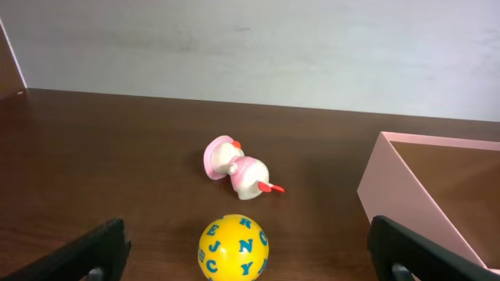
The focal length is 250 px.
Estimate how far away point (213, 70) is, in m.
0.581
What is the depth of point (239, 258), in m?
0.222
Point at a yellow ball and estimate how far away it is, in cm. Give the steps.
Position in the image: (233, 247)
Edges: (198, 247), (268, 247)
Apparent span = 268 - 198 = 70 px
True span ≈ 6.5 cm
Depth = focal length × true span / apparent span = 250 × 6.5 / 70 = 23.2 cm
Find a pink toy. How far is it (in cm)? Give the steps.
Position in the image: (226, 161)
Edges: (207, 146), (261, 191)
Apparent span = √((261 - 207)² + (191 - 146)²) = 70 px
True span ≈ 10.0 cm
Depth = focal length × true span / apparent span = 250 × 10.0 / 70 = 35.7 cm
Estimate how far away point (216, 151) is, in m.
0.358
